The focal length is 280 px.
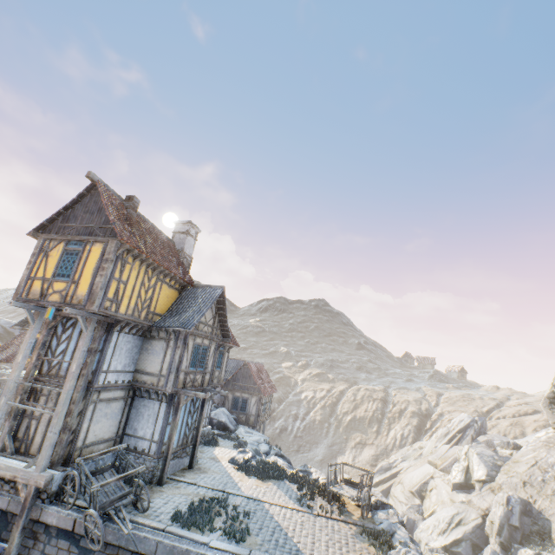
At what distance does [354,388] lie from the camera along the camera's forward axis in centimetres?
6438

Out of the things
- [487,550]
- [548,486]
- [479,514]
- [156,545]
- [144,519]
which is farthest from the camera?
[479,514]

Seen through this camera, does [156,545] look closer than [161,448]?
Yes

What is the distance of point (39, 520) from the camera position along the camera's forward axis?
9.94 m

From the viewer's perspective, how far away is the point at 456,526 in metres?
24.8

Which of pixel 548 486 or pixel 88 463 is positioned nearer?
pixel 88 463

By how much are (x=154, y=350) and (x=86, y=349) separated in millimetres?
3331

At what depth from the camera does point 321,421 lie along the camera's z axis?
52156 millimetres

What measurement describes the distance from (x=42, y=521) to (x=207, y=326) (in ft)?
32.0

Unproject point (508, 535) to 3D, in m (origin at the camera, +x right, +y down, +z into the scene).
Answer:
(18.22, 20.34, 21.88)

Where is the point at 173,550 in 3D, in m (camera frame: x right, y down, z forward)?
(-3.31, 8.63, 8.78)

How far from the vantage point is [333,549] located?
32.5 feet

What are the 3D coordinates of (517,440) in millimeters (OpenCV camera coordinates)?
(31889, 21625, 36906)

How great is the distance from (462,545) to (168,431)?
26702mm

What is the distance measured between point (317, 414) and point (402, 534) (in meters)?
46.2

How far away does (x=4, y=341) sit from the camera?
42375 mm

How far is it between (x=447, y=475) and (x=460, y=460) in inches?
97.5

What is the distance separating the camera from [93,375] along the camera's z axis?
39.2ft

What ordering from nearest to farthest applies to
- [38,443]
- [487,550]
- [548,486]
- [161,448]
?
[38,443], [161,448], [487,550], [548,486]

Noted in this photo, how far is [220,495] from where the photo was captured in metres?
12.6

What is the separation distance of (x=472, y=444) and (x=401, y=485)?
9969mm

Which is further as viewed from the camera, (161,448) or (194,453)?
(194,453)

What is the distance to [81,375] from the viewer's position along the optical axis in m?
11.6
